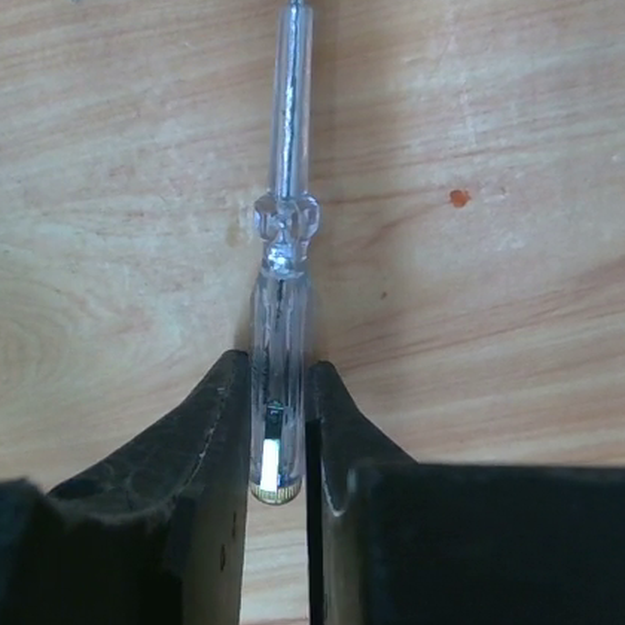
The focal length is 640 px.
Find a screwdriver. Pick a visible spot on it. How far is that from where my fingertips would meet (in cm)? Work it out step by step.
Where the fingertips would meet: at (278, 370), depth ≈ 14.9 cm
Screwdriver: at (286, 207), depth ≈ 13.3 cm
Forward = object depth − fingertip depth = 13.3 − 14.9 = -1.6 cm
Right of the fingertips ≈ 0.2 cm
Down from the fingertips ≈ -3.6 cm
Distance = √(forward² + right² + down²) = √((-1.6)² + 0.2² + (-3.6)²) = 3.9 cm
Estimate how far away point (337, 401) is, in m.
0.110
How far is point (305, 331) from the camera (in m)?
0.145
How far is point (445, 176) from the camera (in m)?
0.130
